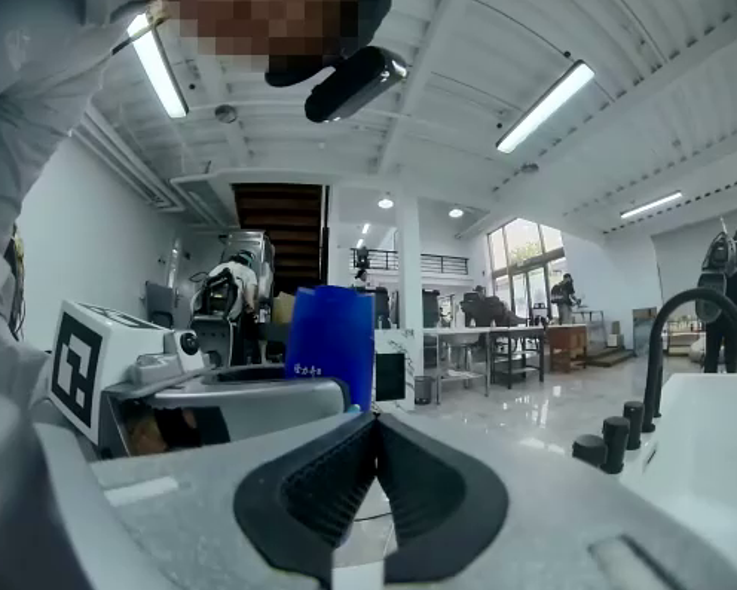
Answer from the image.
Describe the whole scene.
This is a wide-angle view past a gripper's dark jaws into a large, bright room with white walls, long ceiling lights and a shiny floor. A blue object stands just beyond the jaws, with a white sink and black tap to the right. Tables, a staircase and several people can be seen farther back.
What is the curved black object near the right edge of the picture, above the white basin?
It is a black tap with a curved spout.
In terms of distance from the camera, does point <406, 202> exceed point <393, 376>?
yes
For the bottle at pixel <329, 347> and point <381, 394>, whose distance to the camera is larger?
point <381, 394>
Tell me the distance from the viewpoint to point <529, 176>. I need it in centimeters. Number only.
243
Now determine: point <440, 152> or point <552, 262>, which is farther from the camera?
point <552, 262>
